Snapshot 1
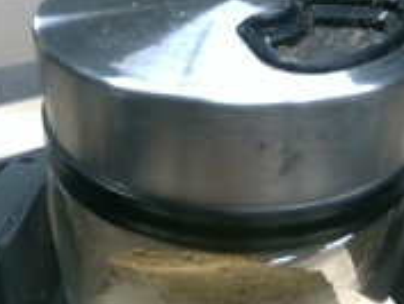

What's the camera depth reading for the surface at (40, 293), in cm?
8

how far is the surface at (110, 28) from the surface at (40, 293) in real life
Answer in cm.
5

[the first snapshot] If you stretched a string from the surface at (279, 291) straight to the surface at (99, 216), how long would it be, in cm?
2

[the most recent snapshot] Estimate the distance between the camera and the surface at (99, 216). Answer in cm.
6

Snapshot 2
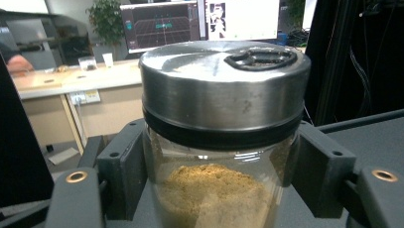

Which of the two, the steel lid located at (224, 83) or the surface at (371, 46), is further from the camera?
surface at (371, 46)

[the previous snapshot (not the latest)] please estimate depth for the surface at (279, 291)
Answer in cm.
6

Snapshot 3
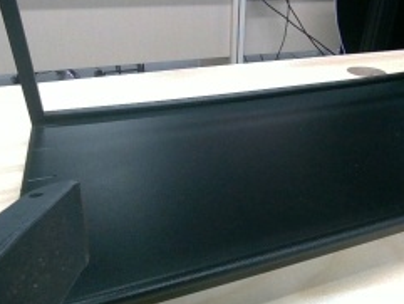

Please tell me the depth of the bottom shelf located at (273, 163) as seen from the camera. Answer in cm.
19

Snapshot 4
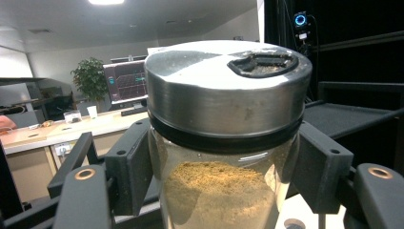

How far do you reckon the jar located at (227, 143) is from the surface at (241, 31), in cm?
542

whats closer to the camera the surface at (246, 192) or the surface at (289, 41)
surface at (246, 192)

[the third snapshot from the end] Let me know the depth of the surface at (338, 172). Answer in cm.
7

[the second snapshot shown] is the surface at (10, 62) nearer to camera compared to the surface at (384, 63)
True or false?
false

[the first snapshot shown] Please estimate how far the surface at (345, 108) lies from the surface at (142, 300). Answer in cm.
3

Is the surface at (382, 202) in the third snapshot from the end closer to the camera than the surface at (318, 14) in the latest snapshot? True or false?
true

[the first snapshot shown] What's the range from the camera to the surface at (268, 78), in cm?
5

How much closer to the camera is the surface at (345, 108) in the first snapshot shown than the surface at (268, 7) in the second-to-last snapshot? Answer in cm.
144

